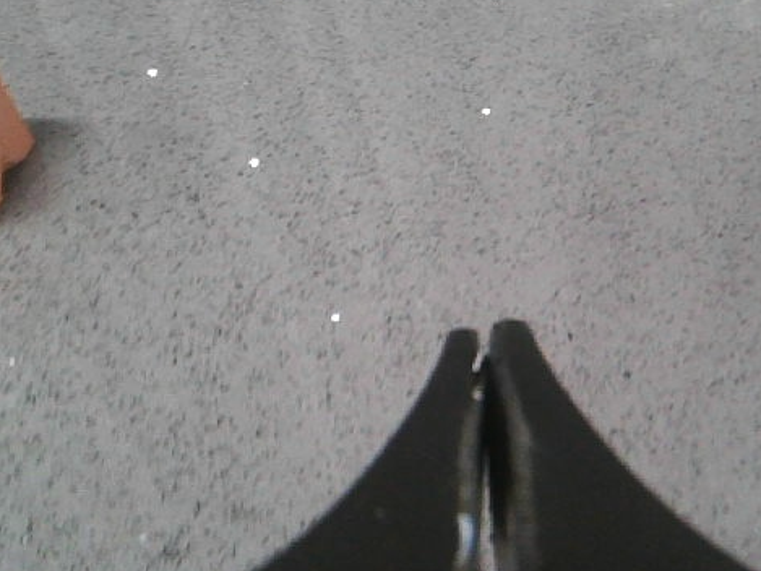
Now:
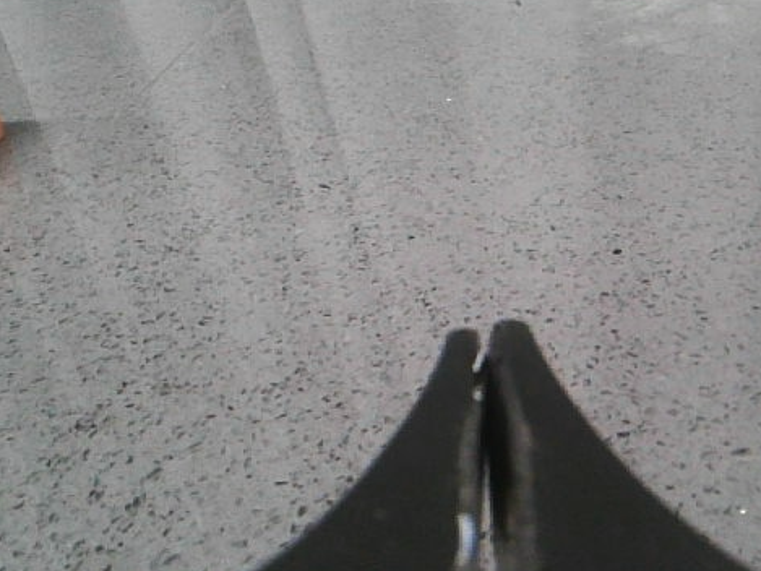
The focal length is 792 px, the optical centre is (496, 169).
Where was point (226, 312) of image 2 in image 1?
[280, 428]
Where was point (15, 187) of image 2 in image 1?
[59, 225]
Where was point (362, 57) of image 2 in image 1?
[382, 47]
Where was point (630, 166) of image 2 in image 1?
[644, 255]
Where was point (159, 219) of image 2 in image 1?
[205, 290]
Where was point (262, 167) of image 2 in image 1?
[295, 221]
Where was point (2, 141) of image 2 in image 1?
[33, 152]
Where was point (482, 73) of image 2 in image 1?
[504, 89]
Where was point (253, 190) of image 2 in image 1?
[290, 255]
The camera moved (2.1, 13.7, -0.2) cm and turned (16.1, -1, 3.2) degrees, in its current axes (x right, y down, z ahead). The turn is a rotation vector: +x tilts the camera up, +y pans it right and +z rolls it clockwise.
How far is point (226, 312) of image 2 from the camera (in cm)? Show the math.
Match in image 1: (280, 428)
Lens distortion: small
Corrected for the turn = (280, 428) rotated by (-16.1, 1, -3.2) degrees = (287, 719)
Shift in y = 719 - 312 = 407 px
Pixels from centre = 719 - 169 = 550 px
Depth = (focal length · move down - pixels from centre · move ahead) / shift = (792 · 13.7 - 550 · (-0.2)) / 407 = (10850.4 - (-110)) / 407 = 10960.4 / 407 = 26.9 cm
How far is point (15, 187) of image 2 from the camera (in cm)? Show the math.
Match in image 1: (59, 225)
Lens distortion: small
Corrected for the turn = (59, 225) rotated by (-16.1, 1, -3.2) degrees = (59, 484)
Shift in y = 484 - 187 = 297 px
Pixels from centre = 484 - 169 = 315 px
Depth = (focal length · move down - pixels from centre · move ahead) / shift = (792 · 13.7 - 315 · (-0.2)) / 297 = (10850.4 - (-63)) / 297 = 10913.4 / 297 = 36.7 cm
